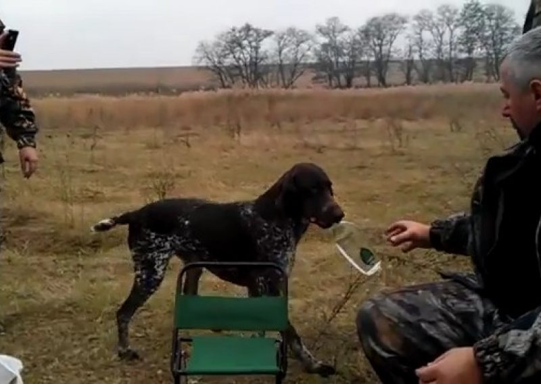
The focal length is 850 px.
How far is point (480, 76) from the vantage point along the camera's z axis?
12.2ft

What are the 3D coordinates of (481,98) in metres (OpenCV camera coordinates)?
(0.91, -0.40, 3.68)

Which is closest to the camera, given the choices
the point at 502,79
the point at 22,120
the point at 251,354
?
the point at 502,79

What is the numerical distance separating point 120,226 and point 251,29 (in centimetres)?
103

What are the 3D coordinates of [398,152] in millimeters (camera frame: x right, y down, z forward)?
(610, -188, 4066)

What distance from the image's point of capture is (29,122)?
112 inches

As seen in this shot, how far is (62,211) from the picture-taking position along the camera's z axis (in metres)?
4.25

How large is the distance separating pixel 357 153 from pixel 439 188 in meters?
0.43

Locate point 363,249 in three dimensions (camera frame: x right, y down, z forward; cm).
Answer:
(33, 20, 300)

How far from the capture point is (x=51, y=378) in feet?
9.67

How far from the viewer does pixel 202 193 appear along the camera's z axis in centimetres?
406

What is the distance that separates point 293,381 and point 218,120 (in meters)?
1.42

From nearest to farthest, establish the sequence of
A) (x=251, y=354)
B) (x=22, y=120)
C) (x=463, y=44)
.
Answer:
(x=251, y=354) < (x=22, y=120) < (x=463, y=44)

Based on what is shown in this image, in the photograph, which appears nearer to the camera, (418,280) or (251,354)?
(251,354)

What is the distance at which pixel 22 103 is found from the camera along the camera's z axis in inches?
113

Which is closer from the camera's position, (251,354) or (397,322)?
(397,322)

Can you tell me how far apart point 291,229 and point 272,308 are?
1.74ft

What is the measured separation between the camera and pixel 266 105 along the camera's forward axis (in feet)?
12.4

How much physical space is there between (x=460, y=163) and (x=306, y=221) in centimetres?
144

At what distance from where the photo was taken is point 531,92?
1518mm

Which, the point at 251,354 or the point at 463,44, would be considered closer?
the point at 251,354

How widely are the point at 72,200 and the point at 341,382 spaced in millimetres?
1894

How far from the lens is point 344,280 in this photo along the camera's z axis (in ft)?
12.7
